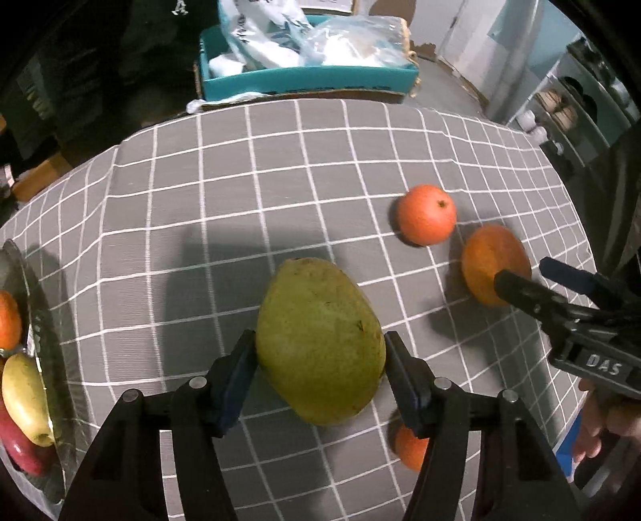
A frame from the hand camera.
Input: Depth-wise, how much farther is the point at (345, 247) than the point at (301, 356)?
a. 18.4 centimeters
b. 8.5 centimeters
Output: b
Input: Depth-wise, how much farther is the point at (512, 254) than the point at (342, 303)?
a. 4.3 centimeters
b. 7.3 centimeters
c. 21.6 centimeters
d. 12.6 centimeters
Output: a
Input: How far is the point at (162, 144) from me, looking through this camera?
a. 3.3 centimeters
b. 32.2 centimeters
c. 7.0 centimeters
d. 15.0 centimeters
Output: d
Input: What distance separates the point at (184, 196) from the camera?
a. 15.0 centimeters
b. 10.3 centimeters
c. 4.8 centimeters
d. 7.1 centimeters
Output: a
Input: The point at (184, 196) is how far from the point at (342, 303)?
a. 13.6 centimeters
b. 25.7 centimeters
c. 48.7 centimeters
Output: a
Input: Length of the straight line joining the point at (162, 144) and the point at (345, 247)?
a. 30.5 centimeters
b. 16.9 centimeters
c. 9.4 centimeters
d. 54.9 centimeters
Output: b
